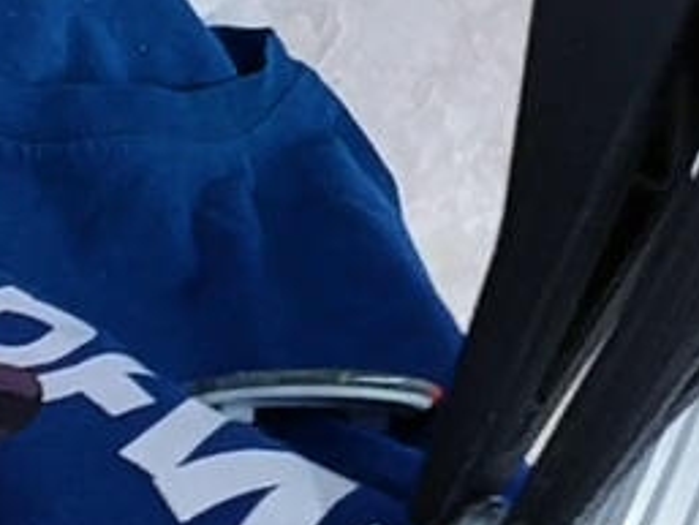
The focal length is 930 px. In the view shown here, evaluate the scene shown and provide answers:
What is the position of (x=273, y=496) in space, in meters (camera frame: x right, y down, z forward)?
(-0.010, 0.031, 0.124)

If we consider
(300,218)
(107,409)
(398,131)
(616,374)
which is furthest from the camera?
(398,131)

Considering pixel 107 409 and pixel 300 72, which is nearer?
pixel 107 409

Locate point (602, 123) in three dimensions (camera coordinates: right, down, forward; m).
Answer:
(0.025, -0.014, 0.091)

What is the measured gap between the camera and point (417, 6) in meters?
0.360

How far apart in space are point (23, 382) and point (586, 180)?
86 mm

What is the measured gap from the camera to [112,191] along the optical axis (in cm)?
25.8

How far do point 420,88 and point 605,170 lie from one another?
0.270m

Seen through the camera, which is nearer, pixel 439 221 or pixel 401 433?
pixel 401 433

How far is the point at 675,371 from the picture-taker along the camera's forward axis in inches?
3.39

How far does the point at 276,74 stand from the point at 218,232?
0.168ft

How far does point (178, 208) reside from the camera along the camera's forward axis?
0.268 metres

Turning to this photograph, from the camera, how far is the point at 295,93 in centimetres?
28.3

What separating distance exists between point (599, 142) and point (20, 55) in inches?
7.52

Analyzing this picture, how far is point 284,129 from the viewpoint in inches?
11.05

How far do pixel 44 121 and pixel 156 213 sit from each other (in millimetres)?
41

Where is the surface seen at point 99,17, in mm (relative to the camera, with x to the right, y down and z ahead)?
(-70, -66, 250)

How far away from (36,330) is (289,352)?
0.114 m

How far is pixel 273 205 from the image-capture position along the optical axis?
0.892 ft

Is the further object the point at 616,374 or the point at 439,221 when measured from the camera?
the point at 439,221

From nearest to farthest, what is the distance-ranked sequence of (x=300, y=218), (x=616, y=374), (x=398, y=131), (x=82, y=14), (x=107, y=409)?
(x=616, y=374) < (x=107, y=409) < (x=82, y=14) < (x=300, y=218) < (x=398, y=131)

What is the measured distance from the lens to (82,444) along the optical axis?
0.127m

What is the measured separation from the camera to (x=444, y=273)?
34.8 cm
